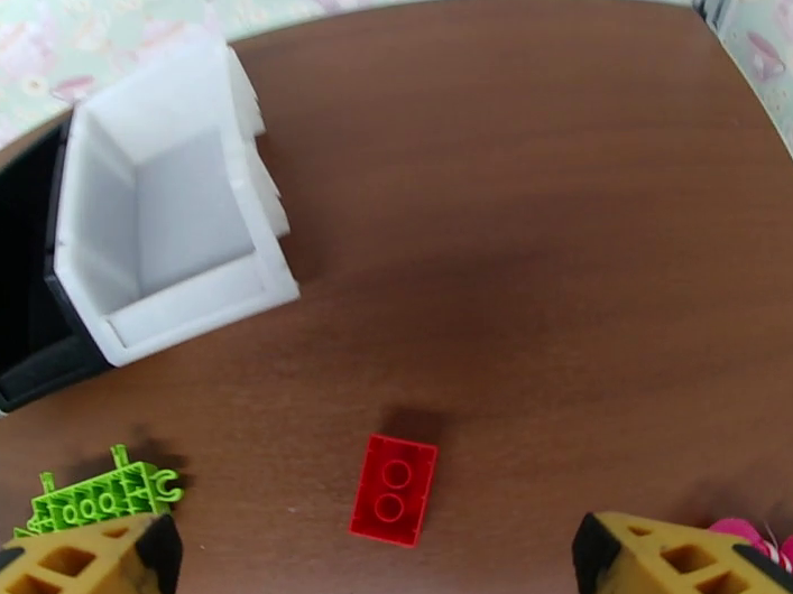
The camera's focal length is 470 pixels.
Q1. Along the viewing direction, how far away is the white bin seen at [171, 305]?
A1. It's 22.4 cm away.

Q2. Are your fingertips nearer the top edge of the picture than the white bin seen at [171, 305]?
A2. No.

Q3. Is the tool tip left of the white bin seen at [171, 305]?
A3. no

